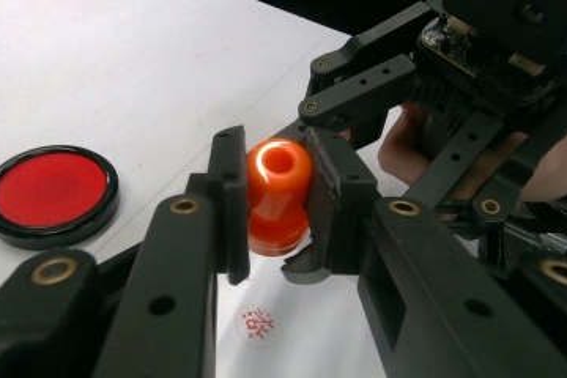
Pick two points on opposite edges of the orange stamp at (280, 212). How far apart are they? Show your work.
True size ≈ 3.5 cm
Edges: (280, 139), (280, 254)
Apparent size = 254 − 139 = 115 px
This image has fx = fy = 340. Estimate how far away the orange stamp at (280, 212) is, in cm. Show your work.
Depth = focal length × true size ÷ apparent size = 340 × 3.5 ÷ 115 = 10.3 cm
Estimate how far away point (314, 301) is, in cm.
18.5
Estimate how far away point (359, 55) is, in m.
0.150
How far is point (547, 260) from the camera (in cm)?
6.0
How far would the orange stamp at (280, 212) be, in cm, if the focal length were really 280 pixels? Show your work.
Depth = focal length × true size ÷ apparent size = 280 × 3.5 ÷ 115 = 8.5 cm
